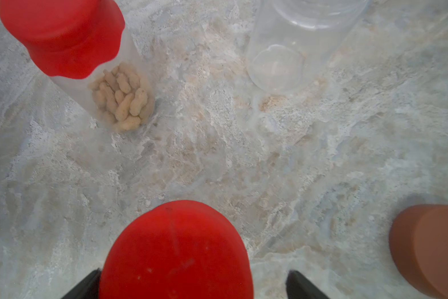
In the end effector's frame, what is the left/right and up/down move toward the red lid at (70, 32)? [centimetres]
7.8 cm to the left, 10.6 cm up
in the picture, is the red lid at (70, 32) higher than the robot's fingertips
yes
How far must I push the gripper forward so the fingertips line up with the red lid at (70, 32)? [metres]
0.075 m
